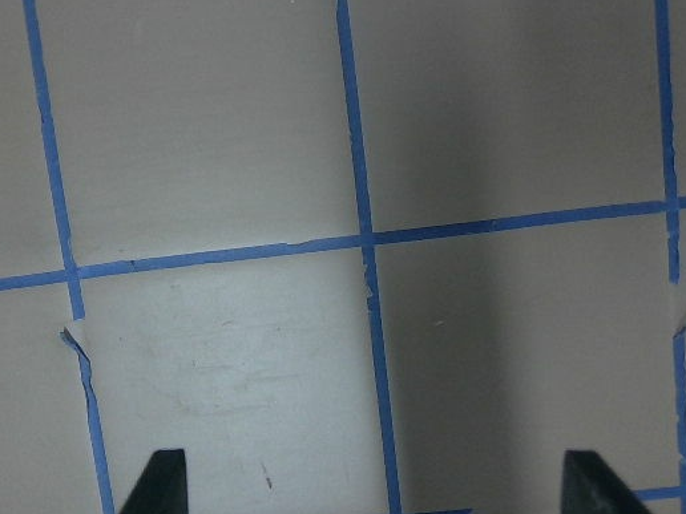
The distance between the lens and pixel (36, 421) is 510 mm.
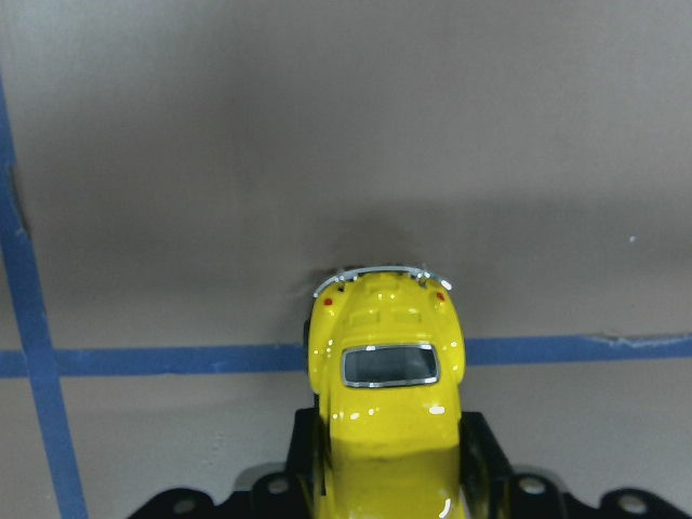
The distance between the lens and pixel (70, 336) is 168 mm.
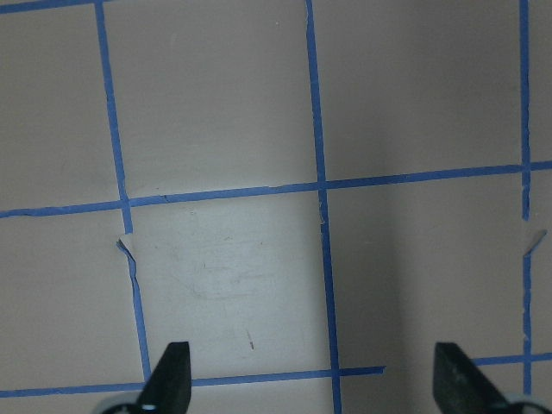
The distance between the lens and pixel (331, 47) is 459 mm.
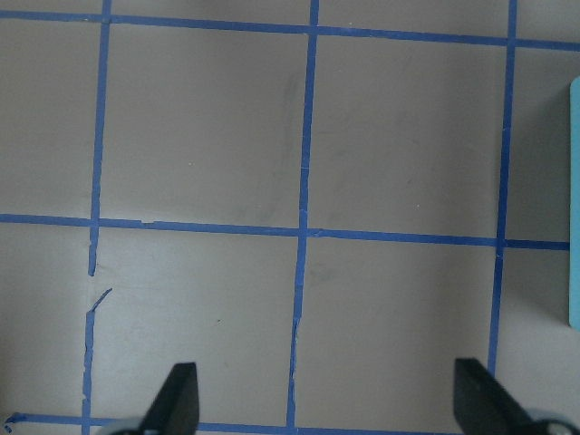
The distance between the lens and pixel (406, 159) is 500 mm.
